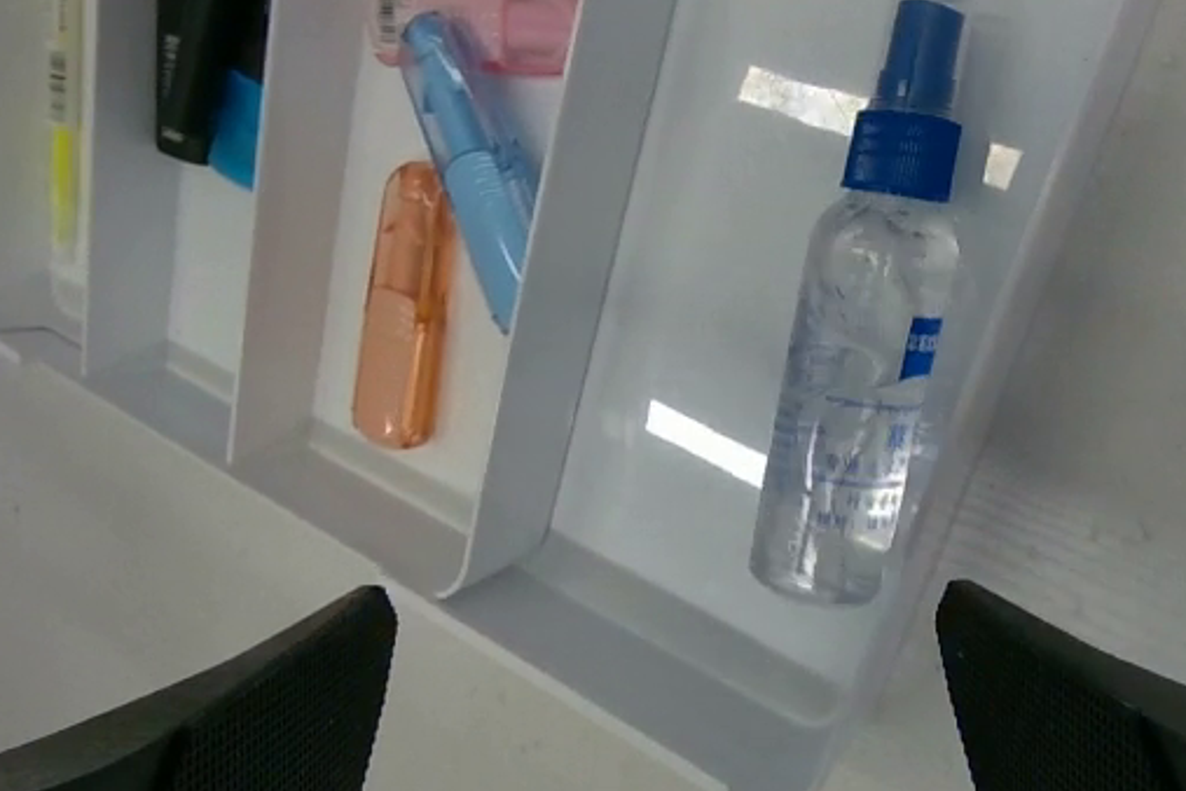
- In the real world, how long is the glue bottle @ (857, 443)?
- 13.0 centimeters
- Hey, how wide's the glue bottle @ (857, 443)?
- 3.2 centimeters
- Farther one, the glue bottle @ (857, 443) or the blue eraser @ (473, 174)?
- the blue eraser
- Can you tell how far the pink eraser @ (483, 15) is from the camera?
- 23.7 centimeters
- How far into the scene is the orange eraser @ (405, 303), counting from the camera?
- 27.2 centimeters
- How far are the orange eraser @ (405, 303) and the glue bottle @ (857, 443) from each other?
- 14.6 centimeters
